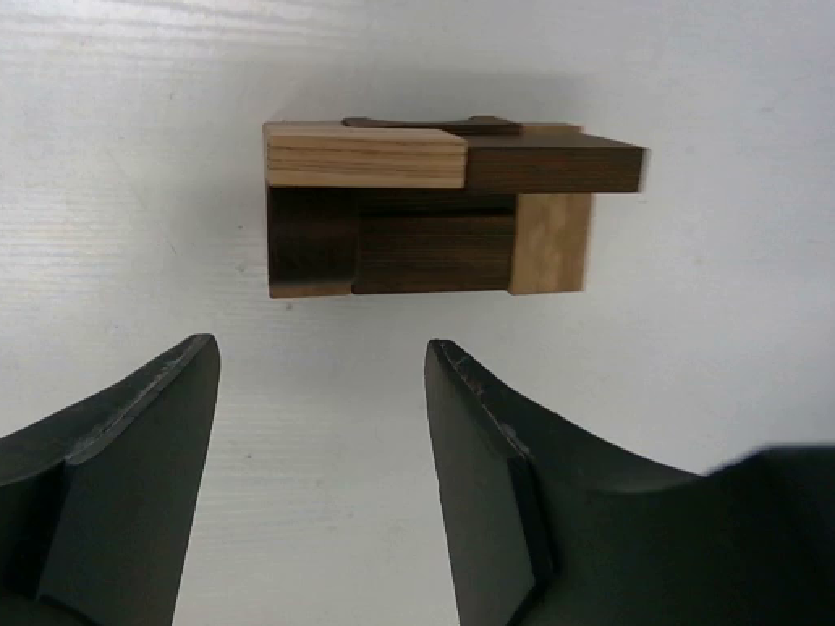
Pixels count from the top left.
tool tip to the longer dark block at (536, 162), distance please
In inches, please. Digits only. 3.7
